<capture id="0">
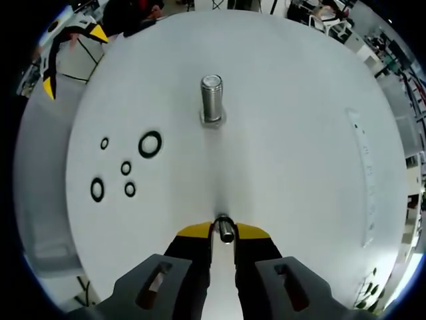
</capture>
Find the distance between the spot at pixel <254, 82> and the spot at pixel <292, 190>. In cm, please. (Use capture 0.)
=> 16.0 cm
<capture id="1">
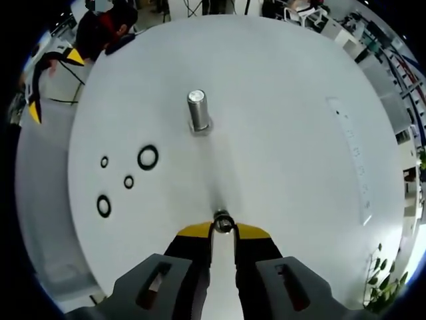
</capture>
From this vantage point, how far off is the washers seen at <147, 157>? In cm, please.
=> 17.5 cm
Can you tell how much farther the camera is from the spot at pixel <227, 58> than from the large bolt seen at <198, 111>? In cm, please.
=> 8.7 cm
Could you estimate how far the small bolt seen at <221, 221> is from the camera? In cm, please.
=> 11.9 cm
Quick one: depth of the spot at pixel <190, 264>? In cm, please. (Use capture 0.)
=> 5.7 cm
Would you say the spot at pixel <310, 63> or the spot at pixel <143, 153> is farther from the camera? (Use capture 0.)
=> The spot at pixel <310, 63>
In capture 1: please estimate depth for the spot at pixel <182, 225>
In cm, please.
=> 15.8 cm
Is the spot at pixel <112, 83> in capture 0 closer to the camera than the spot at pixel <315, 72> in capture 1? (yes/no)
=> Yes
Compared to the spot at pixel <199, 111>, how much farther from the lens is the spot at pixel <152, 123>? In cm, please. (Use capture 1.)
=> 5.0 cm
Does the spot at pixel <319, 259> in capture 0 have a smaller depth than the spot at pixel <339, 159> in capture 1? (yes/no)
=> Yes
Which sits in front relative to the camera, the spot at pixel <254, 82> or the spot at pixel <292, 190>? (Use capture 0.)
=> The spot at pixel <292, 190>
